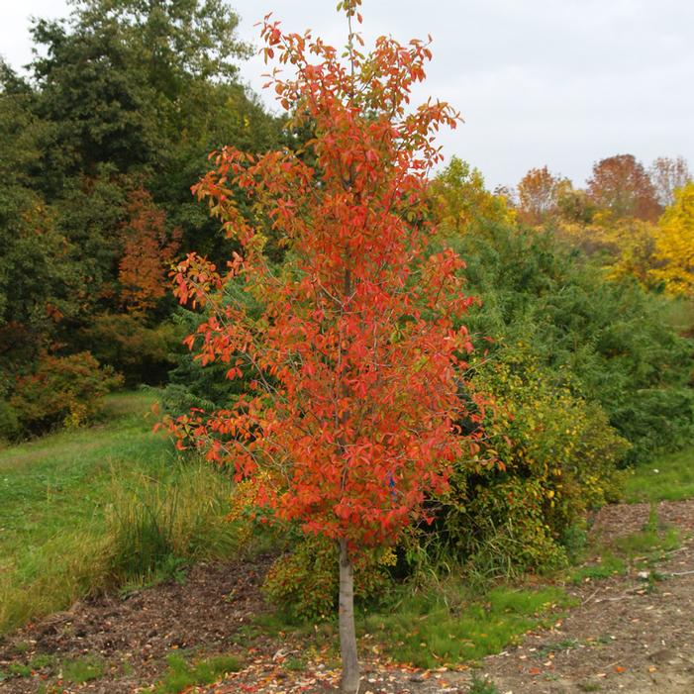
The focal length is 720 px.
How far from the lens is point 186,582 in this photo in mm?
6035

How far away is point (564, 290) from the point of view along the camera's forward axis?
34.6ft

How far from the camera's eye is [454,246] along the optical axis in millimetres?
11031

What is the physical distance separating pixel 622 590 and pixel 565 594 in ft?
1.38

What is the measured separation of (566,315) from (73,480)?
7.42 meters

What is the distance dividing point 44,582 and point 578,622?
13.8ft

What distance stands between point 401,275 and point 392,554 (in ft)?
7.67

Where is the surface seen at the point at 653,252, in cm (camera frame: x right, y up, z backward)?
(847, 259, -1980)

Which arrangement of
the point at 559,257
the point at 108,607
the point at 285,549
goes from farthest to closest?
1. the point at 559,257
2. the point at 285,549
3. the point at 108,607

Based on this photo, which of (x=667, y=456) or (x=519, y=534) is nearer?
(x=519, y=534)

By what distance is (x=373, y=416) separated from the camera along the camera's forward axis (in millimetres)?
3941

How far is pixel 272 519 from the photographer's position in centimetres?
570

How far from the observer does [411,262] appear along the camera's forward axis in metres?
4.69

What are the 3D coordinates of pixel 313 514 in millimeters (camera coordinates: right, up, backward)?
(-192, -955, -4094)

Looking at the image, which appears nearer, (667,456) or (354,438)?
(354,438)

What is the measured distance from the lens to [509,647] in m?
4.61

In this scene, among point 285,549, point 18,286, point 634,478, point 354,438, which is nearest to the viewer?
point 354,438

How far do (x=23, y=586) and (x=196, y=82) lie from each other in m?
23.9

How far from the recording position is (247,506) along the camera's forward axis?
5.98 meters

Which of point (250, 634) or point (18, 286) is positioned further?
point (18, 286)

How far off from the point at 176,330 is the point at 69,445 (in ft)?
22.2

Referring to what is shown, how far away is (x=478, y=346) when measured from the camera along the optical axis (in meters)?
8.10

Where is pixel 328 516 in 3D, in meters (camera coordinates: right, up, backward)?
(-0.11, -0.98, -4.14)
